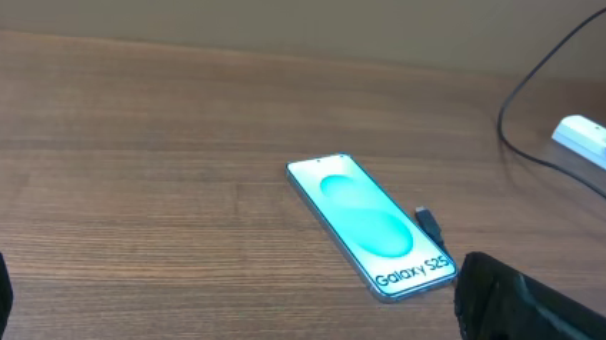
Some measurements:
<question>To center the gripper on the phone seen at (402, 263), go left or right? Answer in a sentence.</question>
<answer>The side of the gripper that the phone is on is the right.</answer>
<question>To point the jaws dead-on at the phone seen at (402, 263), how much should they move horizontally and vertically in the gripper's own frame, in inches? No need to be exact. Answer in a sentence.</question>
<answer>Aligning the claw with the phone seen at (402, 263) in the gripper frame takes 5 inches to the right and 7 inches down.</answer>
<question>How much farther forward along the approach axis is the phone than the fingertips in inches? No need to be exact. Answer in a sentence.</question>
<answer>The gripper's remaining advance to be level with the phone is 7 inches.</answer>
